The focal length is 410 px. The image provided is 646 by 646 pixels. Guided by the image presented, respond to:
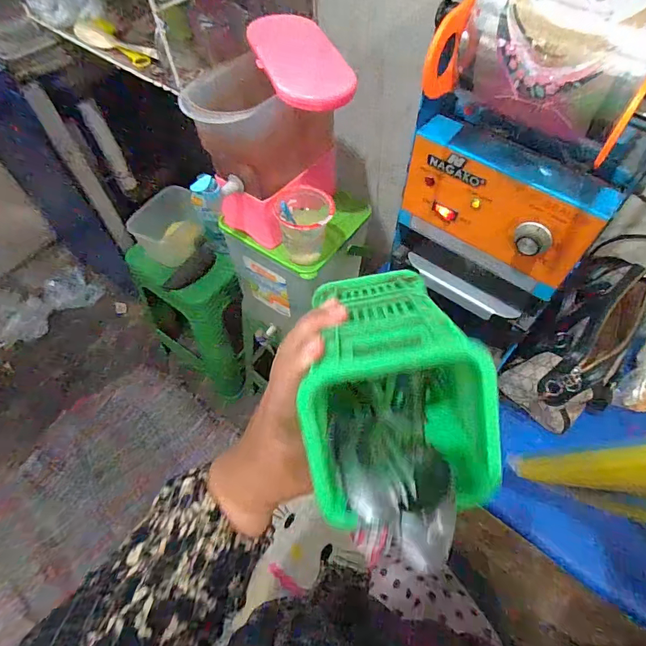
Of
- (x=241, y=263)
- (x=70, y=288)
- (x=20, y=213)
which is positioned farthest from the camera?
(x=70, y=288)

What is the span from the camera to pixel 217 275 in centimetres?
109.5

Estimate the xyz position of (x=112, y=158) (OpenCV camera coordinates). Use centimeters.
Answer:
(-59.4, -47.3, 119.6)

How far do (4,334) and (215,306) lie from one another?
0.90 meters

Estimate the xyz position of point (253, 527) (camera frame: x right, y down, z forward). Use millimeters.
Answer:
(-46, 139, 297)

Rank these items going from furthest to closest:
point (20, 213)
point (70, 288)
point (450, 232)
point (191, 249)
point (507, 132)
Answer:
point (70, 288)
point (20, 213)
point (191, 249)
point (450, 232)
point (507, 132)

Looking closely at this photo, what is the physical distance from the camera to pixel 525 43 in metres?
0.26

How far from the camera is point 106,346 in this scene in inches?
60.15

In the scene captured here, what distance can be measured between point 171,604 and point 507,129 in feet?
1.50

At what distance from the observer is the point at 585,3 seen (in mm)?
243

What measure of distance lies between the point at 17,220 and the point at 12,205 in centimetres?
5.8

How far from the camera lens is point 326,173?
2.397 ft

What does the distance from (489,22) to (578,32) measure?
60 millimetres

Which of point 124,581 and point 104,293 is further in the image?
point 104,293

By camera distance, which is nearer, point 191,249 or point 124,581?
point 124,581

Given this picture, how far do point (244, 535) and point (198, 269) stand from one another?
2.919 feet

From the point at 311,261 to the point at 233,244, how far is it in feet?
0.64

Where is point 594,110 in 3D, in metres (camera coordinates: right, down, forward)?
(0.187, -0.147, 0.258)

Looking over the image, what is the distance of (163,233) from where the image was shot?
1056 millimetres

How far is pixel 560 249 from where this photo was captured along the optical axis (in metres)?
0.38

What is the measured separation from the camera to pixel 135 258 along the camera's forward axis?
1.14 meters

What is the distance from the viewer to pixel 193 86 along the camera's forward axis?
0.55m

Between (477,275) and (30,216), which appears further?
(30,216)
